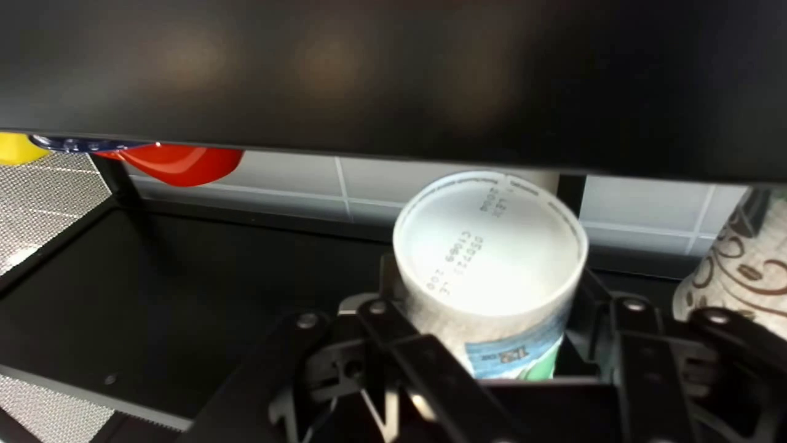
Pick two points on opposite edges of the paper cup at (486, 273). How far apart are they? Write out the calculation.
True span ≈ 5.7 cm
Edge pixels: (394, 246), (571, 299)
Apparent span = √((571 - 394)² + (299 - 246)²) = 185 px
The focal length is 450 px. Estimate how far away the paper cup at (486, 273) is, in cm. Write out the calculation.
Depth = focal length × true span / apparent span = 450 × 5.7 / 185 = 13.9 cm
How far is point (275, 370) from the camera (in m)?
0.097
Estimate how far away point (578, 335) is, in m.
0.141
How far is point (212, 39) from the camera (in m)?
0.115
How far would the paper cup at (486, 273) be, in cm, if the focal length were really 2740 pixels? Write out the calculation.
Depth = focal length × true span / apparent span = 2740 × 5.7 / 185 = 84.4 cm
